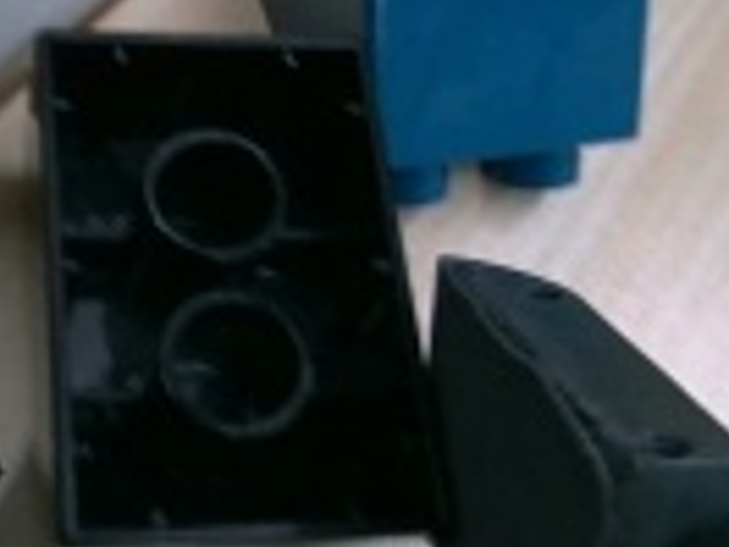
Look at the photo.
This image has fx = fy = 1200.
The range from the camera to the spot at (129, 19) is 5.5 inches.
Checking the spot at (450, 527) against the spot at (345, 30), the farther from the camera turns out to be the spot at (345, 30).
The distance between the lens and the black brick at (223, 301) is 3.4 inches.
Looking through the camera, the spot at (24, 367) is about 4.1 inches away.
